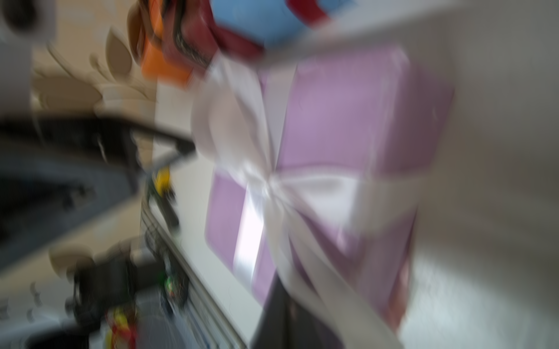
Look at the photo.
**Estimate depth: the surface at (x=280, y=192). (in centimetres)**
I'd say 9.5 centimetres.

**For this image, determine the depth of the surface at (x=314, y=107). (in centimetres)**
Looks like 9.0 centimetres.

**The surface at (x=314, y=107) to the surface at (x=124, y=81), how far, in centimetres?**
They're about 75.1 centimetres apart.

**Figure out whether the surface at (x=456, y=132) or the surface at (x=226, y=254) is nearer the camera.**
The surface at (x=456, y=132) sits closer.

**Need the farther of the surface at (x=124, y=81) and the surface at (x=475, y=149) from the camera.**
The surface at (x=124, y=81) is the farther one.

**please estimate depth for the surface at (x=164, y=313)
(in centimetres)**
46.1 centimetres.

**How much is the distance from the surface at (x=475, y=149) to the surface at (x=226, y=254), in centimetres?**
Roughly 16.8 centimetres.

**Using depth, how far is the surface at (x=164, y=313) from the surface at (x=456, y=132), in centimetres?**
Estimated: 61.7 centimetres.

